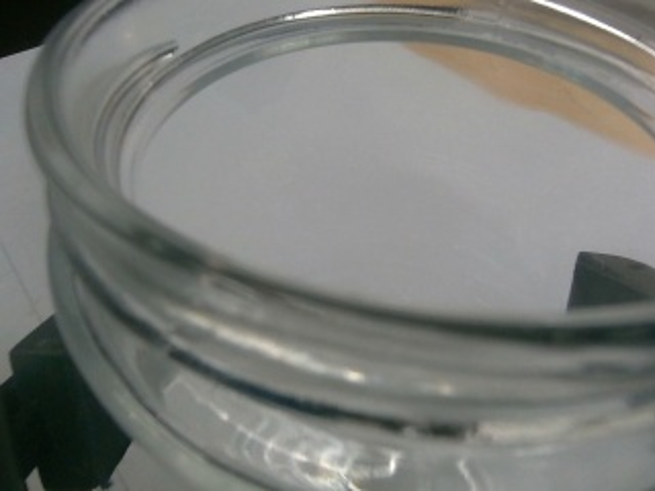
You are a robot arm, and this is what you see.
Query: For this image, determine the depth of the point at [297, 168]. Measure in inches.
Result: around 10.7 inches
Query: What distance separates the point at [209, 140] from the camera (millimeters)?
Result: around 292 millimeters
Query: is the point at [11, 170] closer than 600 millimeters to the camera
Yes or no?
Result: yes
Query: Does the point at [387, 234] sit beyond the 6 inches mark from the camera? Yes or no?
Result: yes
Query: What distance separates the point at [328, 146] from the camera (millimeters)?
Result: around 286 millimeters
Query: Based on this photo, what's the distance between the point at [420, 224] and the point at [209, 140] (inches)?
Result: around 5.8 inches
